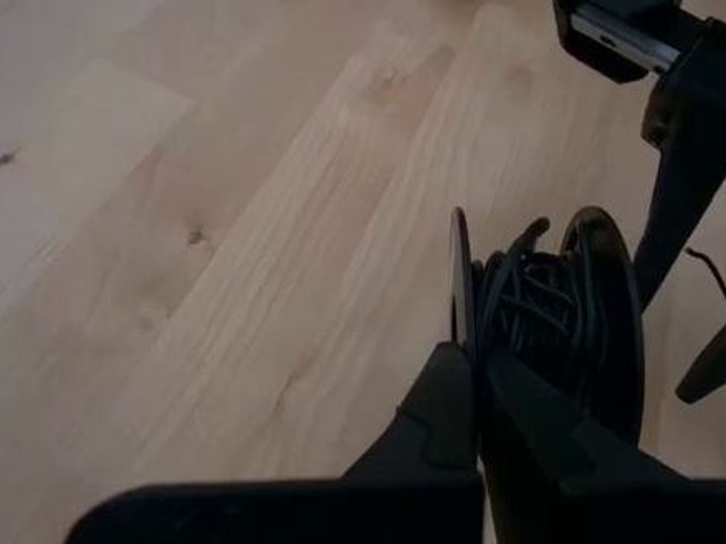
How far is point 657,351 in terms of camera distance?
206mm

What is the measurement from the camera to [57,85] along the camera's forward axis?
228 mm

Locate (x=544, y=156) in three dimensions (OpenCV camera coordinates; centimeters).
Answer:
(8.7, -5.6, 24.8)

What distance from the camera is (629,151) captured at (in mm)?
258

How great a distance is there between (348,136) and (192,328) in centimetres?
10.5

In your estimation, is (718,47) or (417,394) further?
(718,47)

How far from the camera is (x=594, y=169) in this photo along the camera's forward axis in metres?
0.249

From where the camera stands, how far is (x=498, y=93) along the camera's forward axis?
0.865ft

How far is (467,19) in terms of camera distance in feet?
0.950

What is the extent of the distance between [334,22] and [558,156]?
5.09 inches

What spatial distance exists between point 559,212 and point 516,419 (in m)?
0.180

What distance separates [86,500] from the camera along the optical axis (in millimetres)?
158

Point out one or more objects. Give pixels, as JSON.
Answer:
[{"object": "black spool", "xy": [559, 314]}]

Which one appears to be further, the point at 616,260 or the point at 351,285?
the point at 351,285

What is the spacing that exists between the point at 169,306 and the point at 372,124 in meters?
0.116

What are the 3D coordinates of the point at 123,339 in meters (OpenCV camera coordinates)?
(-0.076, 0.022, 0.181)

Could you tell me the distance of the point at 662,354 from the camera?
20.5 cm

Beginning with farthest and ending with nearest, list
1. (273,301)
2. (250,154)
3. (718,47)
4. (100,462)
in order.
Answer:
1. (250,154)
2. (273,301)
3. (100,462)
4. (718,47)
